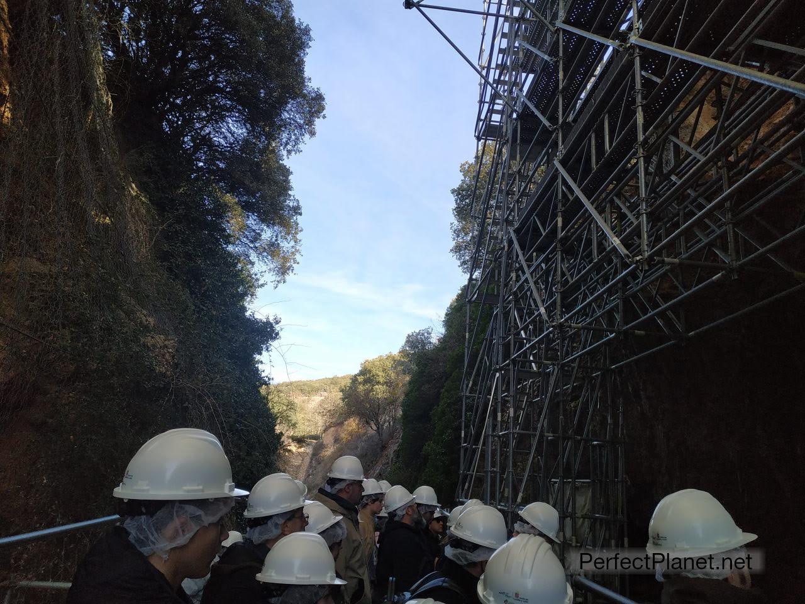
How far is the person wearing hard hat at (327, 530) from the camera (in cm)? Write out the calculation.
Endpoints: (307, 501), (335, 560)
Real size ~ 40.8 cm
Size in the image = sqrt((335 - 307)**2 + (560 - 501)**2) = 65 px
Focal length ~ 540 px
Distance = focal length * real size / size in the image = 540 * 40.8 / 65 = 339.0 cm
